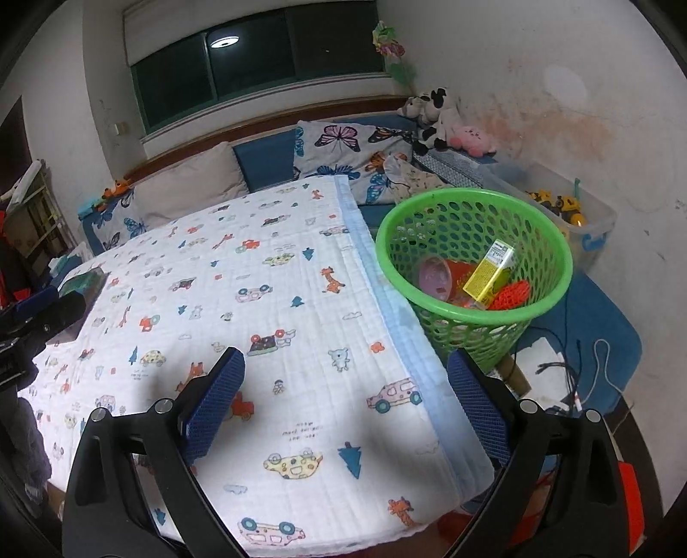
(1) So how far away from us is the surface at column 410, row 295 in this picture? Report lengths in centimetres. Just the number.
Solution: 26.3
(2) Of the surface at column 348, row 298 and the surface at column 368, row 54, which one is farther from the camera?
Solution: surface at column 368, row 54
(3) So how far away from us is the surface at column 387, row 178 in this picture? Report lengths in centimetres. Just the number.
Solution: 112.1
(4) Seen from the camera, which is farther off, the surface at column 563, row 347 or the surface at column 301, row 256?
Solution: surface at column 563, row 347
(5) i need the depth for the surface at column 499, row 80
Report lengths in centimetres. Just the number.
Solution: 74.1
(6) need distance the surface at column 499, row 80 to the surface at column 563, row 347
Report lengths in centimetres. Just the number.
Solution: 104.4
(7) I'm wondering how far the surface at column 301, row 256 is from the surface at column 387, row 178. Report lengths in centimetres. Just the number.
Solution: 87.7
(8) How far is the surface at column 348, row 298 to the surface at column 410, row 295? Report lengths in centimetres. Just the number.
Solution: 7.8
